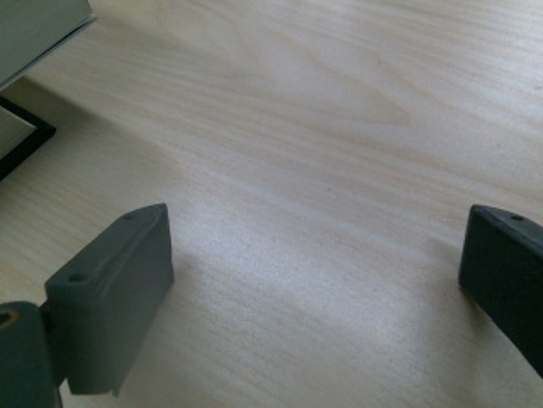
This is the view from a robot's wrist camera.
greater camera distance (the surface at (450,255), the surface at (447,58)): The surface at (447,58)
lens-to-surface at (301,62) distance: 14.6 cm
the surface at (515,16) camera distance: 15.6 cm
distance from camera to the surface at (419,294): 10.1 cm
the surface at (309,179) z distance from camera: 12.0 cm
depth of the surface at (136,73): 14.5 cm
